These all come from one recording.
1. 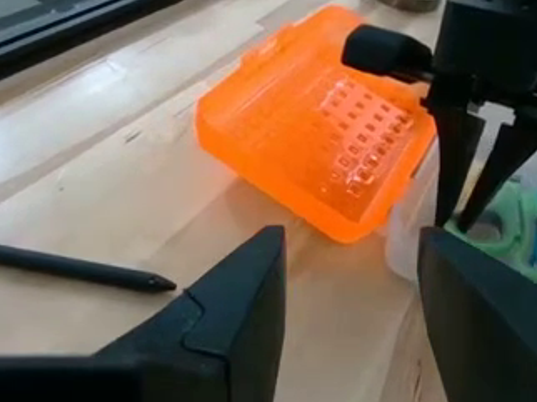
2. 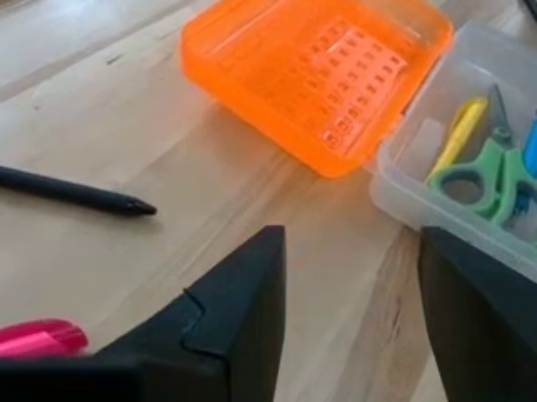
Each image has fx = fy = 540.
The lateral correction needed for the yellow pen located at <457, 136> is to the right.
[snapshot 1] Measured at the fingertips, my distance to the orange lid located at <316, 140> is 28.5 centimeters.
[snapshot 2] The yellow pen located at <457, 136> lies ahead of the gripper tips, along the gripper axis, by 25.4 centimeters.
